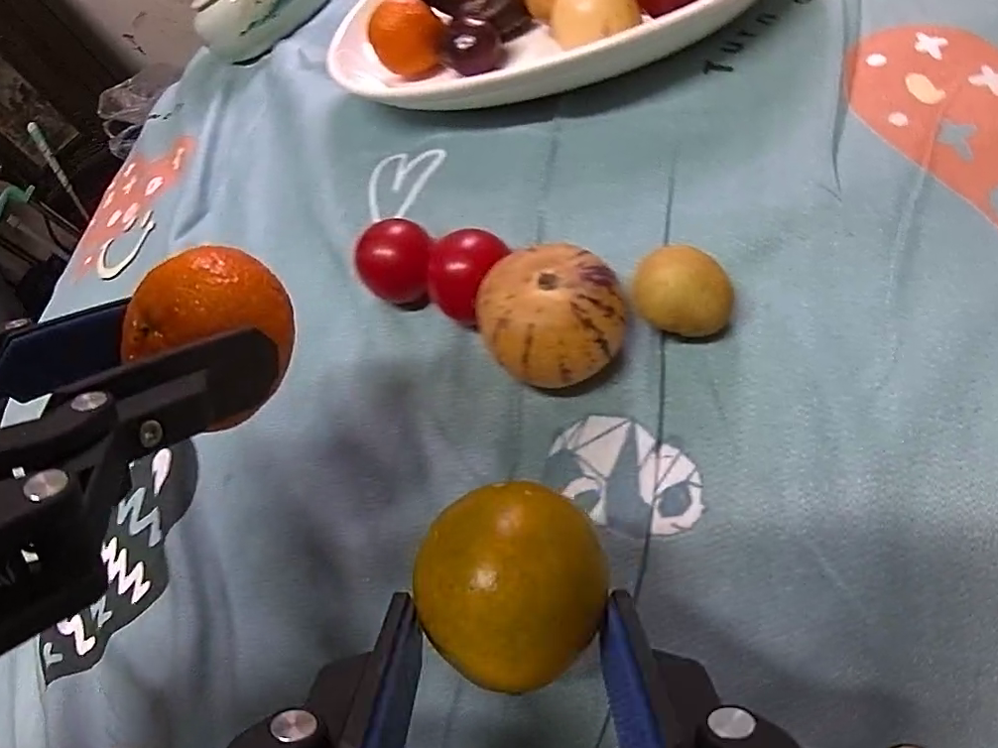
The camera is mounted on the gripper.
### If a curtain were drawn across the photo starting from the left edge, would the small pale fruit at pixel (x=680, y=284) be hidden before the centre is?
no

### Would a line sliding down from the top of the photo reach the smooth yellow-green citrus at pixel (x=509, y=570) before the small pale fruit at pixel (x=680, y=284)?
no

### If the left and right halves of the photo were swapped, would the small pale fruit at pixel (x=680, y=284) end up in the right half?
no

